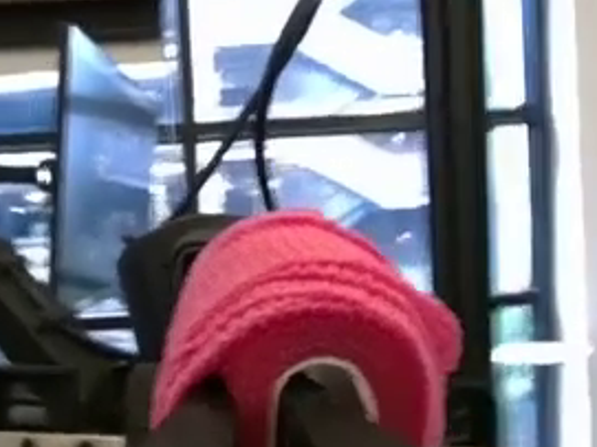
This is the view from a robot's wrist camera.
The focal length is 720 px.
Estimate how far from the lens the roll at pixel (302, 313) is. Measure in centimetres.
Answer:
9.6 cm
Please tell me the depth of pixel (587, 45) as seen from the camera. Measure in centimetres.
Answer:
332.0 cm
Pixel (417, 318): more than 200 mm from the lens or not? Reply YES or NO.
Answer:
NO
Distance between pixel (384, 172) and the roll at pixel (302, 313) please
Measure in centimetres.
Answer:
326.5 cm
